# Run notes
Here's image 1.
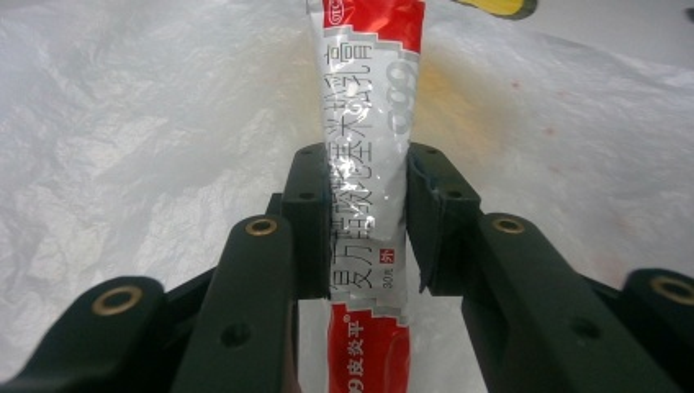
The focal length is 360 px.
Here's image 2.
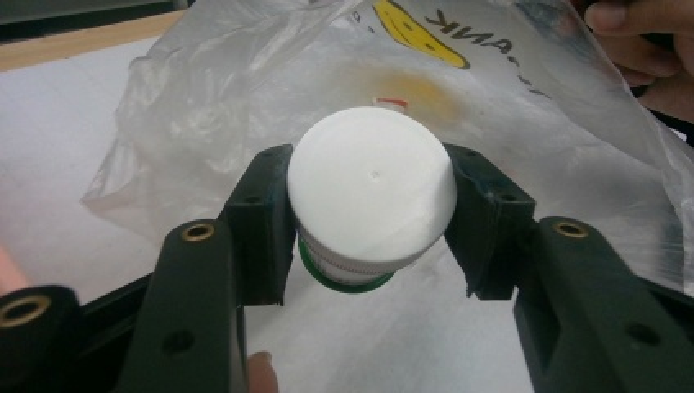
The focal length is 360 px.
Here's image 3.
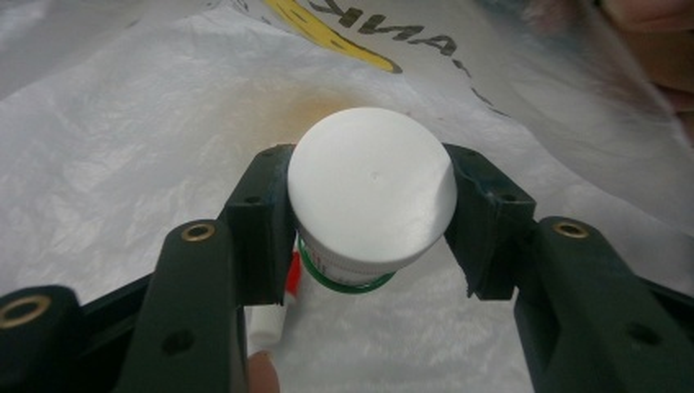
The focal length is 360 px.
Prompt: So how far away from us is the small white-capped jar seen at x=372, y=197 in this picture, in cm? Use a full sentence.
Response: The small white-capped jar seen at x=372, y=197 lies at roughly 7.6 cm from the camera.

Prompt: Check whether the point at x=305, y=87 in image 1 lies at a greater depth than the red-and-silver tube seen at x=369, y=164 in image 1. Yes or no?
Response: yes

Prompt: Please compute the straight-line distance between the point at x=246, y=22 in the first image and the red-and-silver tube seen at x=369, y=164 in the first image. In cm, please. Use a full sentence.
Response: The segment joining the point at x=246, y=22 in the first image and the red-and-silver tube seen at x=369, y=164 in the first image has a length of 17.5 cm.

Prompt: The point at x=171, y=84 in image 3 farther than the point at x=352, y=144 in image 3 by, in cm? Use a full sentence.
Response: Along the optical axis, the point at x=171, y=84 in image 3 is offset behind the point at x=352, y=144 in image 3 by 18.9 cm.

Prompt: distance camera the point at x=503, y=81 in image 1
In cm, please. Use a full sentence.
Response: The point at x=503, y=81 in image 1 sits 20.5 cm from the camera.

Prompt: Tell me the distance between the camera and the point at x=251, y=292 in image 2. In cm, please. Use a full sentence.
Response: The camera sees the point at x=251, y=292 in image 2 at a depth of 7.4 cm.

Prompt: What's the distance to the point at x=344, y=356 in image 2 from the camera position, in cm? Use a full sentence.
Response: The depth of the point at x=344, y=356 in image 2 is 18.2 cm.

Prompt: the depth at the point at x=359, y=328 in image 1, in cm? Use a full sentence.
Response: The distance between the lens and the point at x=359, y=328 in image 1 is 9.1 cm.

